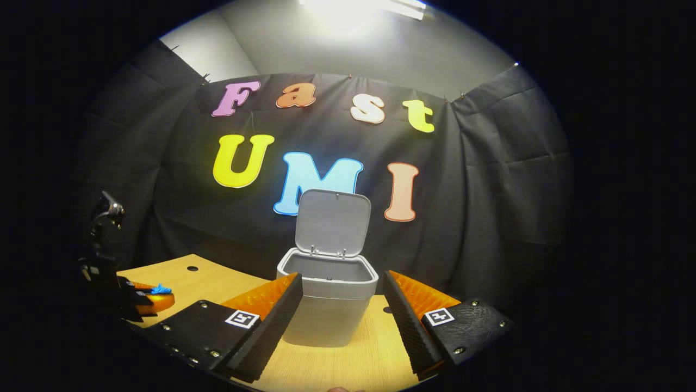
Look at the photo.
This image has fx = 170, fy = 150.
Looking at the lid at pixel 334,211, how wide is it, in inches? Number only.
7.8
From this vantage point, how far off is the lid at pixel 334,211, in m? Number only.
0.470
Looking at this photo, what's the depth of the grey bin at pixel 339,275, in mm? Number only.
488
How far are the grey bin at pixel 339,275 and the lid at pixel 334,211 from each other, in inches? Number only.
9.0
